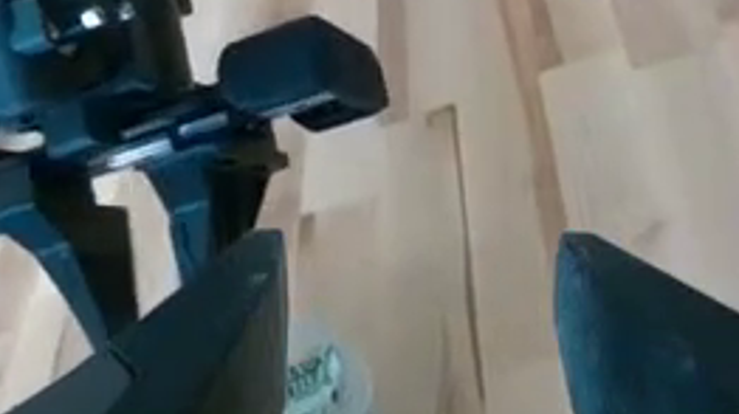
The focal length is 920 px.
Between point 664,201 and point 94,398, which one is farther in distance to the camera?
point 664,201

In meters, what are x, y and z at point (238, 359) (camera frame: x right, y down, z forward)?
(-0.011, 0.012, 0.077)

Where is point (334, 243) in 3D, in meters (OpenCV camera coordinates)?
(-0.017, 0.017, 0.441)

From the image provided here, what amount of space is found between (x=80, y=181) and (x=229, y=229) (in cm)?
6.5

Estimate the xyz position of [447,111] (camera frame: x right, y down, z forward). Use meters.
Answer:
(0.039, -0.049, 0.460)

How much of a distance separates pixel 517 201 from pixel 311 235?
4.11 inches

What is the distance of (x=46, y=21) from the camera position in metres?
0.255

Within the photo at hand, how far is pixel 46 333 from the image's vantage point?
1.622 ft

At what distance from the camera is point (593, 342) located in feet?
0.311

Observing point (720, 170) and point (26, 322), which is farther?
point (26, 322)

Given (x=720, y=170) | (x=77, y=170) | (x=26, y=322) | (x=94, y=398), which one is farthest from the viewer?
(x=26, y=322)

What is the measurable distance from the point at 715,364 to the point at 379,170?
38.4 cm

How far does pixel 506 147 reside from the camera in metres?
0.427

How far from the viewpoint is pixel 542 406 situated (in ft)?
1.121

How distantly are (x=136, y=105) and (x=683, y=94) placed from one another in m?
0.237

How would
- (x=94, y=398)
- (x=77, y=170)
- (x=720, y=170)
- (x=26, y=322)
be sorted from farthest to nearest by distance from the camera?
1. (x=26, y=322)
2. (x=720, y=170)
3. (x=77, y=170)
4. (x=94, y=398)

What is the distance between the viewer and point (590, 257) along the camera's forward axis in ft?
0.326

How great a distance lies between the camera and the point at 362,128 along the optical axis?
1.579ft

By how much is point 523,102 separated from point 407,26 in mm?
108

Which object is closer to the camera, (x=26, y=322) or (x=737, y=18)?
(x=737, y=18)

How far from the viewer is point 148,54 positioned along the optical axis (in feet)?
0.956

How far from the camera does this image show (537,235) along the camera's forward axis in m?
0.389

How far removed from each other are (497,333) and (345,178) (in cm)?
13.0
